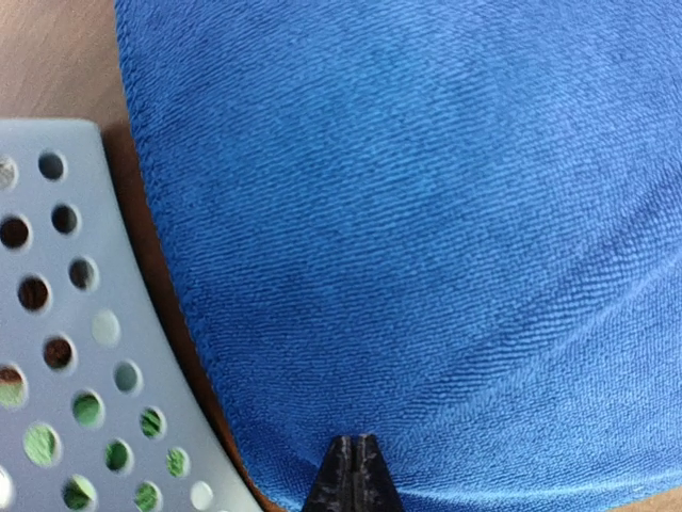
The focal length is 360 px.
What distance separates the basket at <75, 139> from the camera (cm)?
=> 8cm
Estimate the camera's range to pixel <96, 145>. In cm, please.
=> 8cm
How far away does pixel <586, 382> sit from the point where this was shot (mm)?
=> 70mm
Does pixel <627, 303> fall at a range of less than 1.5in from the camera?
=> no
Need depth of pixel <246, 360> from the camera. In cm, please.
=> 9cm
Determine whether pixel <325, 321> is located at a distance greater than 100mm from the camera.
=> no
